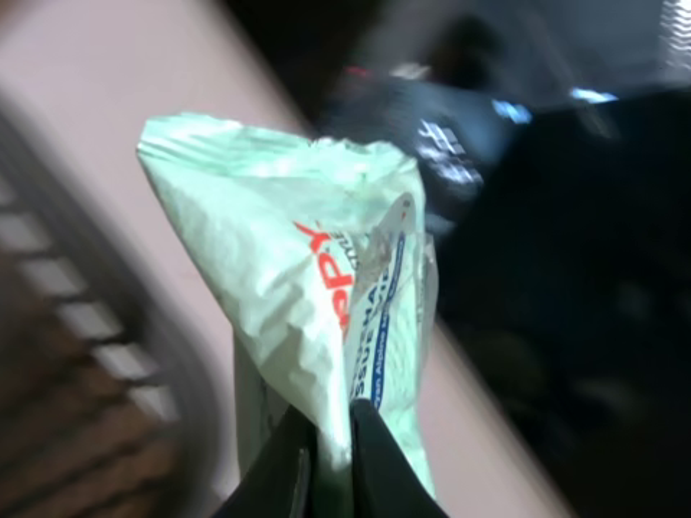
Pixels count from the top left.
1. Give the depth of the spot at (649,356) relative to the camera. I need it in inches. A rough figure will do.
25
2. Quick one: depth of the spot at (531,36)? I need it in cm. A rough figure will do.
53
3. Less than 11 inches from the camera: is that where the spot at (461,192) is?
No
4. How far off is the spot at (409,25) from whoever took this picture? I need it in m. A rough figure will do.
0.53
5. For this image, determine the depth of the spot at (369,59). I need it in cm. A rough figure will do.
54
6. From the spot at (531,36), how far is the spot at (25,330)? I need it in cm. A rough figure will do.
57
